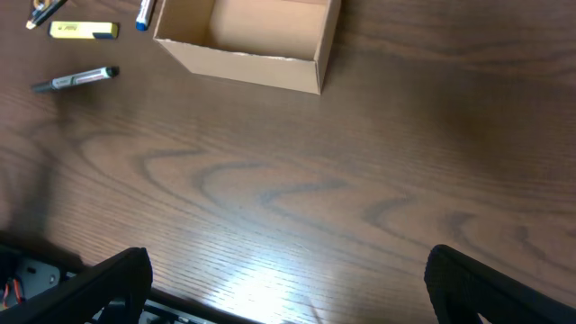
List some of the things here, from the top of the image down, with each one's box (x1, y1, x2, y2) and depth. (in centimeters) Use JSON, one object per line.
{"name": "cardboard box", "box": [154, 0, 340, 94], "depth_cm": 41.1}
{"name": "yellow eraser", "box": [49, 22, 119, 39], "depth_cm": 45.3}
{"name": "black and white pen", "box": [32, 67, 119, 93], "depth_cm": 42.9}

